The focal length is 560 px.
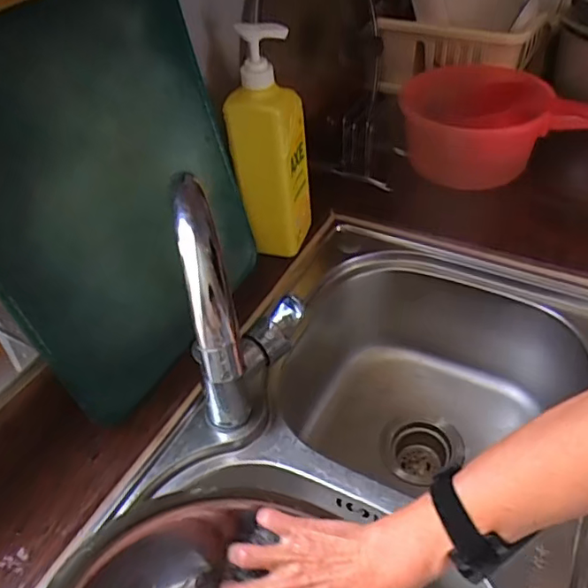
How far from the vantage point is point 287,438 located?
0.583 metres

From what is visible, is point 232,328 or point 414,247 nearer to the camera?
point 232,328

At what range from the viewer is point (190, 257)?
29.3 centimetres

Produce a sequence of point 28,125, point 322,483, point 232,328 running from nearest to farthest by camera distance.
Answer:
point 232,328 < point 28,125 < point 322,483

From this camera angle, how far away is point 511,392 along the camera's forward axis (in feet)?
2.549

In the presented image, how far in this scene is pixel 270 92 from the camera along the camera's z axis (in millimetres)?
613

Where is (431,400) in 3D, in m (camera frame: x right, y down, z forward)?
(0.206, 0.159, 0.827)

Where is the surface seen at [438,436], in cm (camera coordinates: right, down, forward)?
(20.2, 19.9, 77.7)

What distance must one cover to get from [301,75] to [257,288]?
0.364 meters

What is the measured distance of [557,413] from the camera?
0.345 m

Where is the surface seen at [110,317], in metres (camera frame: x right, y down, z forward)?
(-0.173, 0.023, 0.528)

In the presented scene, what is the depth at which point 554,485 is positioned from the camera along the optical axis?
33.0 cm

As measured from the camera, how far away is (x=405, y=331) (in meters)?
0.864

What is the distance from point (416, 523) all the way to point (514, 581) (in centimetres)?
15.7

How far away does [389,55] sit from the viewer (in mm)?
964

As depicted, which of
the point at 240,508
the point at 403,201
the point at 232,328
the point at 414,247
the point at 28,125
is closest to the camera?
the point at 232,328

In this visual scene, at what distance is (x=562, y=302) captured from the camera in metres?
0.695

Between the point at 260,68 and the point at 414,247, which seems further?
the point at 414,247

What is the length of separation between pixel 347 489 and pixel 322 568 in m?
0.127

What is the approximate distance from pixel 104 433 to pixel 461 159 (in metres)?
0.604

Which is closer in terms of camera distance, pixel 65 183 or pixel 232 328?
pixel 232 328

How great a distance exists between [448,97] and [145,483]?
2.576 feet

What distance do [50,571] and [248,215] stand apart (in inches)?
16.80
